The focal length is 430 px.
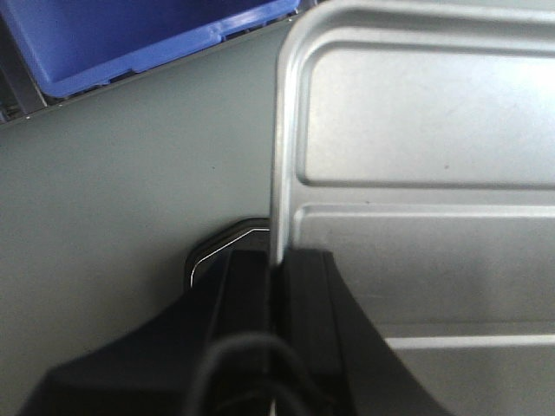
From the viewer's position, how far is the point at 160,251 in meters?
0.917

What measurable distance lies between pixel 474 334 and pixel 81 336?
95.3 cm

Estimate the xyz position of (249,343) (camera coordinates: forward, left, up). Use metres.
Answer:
(0.077, 0.003, -0.028)

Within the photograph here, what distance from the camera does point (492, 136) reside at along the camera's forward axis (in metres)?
0.138

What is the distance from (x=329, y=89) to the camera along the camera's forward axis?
11.6 centimetres

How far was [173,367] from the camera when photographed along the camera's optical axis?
0.060 metres

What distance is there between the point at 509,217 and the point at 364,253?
0.163ft

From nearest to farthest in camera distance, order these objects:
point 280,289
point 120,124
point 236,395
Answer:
1. point 236,395
2. point 280,289
3. point 120,124

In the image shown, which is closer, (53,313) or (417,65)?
(417,65)

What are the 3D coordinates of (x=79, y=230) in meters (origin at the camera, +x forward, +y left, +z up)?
(0.906, 0.396, -0.088)

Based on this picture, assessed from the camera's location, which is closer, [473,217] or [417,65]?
[417,65]

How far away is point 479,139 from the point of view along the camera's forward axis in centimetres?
13.7

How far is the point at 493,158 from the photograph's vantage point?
0.139m

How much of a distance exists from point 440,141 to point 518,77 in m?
0.027

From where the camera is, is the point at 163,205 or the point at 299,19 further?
the point at 163,205

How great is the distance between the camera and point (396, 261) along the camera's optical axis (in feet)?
0.486

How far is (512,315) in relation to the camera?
15.4cm

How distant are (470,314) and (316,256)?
0.080m

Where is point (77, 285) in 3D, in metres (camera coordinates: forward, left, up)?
(0.921, 0.406, -0.207)

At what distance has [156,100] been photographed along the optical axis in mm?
874

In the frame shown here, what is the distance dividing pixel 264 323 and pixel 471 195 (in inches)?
3.58

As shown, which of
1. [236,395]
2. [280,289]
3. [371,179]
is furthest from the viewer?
[371,179]

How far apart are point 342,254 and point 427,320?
4.1 cm
